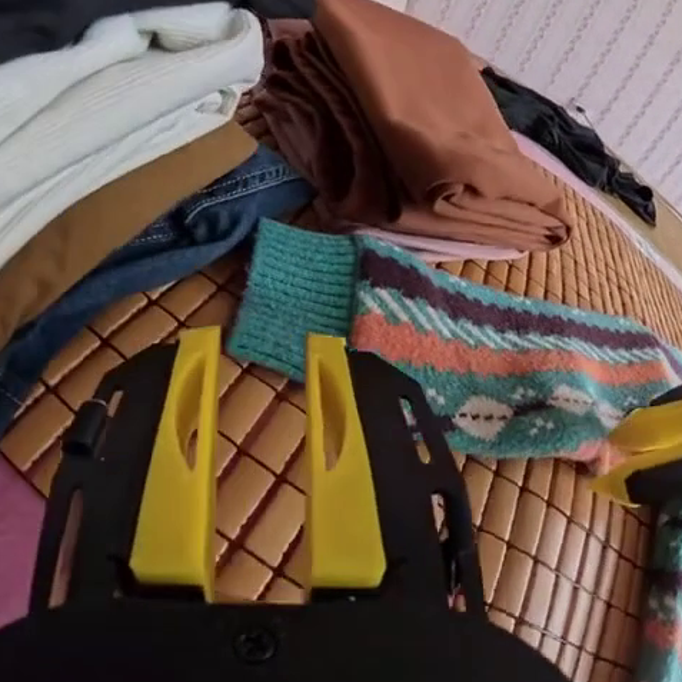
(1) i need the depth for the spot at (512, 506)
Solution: Approximately 35 centimetres.
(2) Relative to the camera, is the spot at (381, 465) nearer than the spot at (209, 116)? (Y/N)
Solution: Y.
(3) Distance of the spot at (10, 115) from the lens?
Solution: Approximately 11 centimetres.
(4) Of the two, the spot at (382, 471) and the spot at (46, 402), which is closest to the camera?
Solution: The spot at (382, 471).
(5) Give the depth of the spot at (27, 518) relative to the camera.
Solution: Approximately 19 centimetres.
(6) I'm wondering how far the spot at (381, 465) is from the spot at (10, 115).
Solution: Approximately 18 centimetres.
